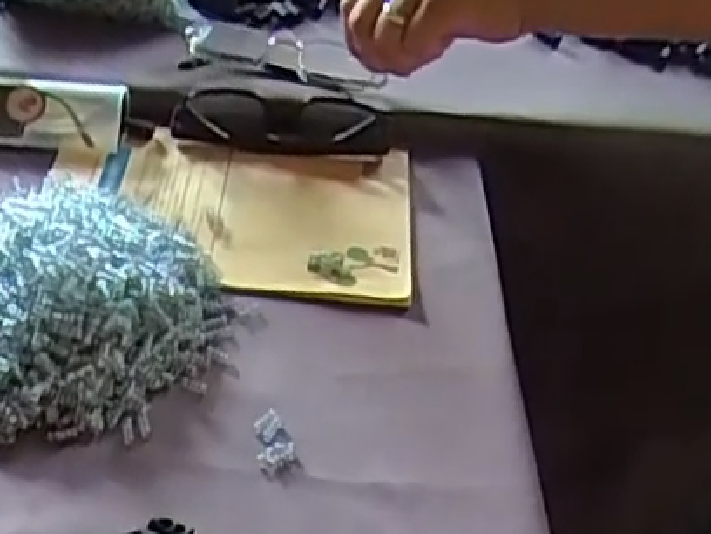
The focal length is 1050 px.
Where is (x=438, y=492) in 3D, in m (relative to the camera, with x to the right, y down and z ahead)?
(0.036, 0.100, 0.466)

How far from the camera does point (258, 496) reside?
17.97 inches

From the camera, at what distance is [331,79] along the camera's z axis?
2.201 ft

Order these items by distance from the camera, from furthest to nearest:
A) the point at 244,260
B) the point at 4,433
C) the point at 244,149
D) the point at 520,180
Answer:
the point at 520,180 > the point at 244,149 > the point at 244,260 > the point at 4,433

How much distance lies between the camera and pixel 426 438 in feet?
1.60

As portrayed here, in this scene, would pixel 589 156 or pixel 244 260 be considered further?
pixel 589 156

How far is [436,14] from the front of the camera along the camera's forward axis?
1.988ft

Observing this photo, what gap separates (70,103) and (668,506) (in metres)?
0.63

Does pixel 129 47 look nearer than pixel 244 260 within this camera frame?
No

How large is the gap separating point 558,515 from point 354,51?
47.9 centimetres

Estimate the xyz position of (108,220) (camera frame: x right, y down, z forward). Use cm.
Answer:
(-12.7, -2.4, 53.7)

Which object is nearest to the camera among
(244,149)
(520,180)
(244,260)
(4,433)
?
(4,433)

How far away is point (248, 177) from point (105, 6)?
0.18 metres

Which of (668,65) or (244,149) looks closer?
(244,149)

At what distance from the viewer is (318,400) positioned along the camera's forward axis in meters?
0.49

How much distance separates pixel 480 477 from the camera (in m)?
0.47

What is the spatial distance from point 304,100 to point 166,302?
19.4 cm

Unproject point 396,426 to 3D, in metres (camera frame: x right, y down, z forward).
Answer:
(0.019, 0.074, 0.491)

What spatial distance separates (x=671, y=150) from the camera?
0.70 metres

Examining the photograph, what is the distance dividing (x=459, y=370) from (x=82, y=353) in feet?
0.60

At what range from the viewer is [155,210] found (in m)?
0.59

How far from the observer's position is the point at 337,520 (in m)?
0.45

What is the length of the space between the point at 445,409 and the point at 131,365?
5.91 inches
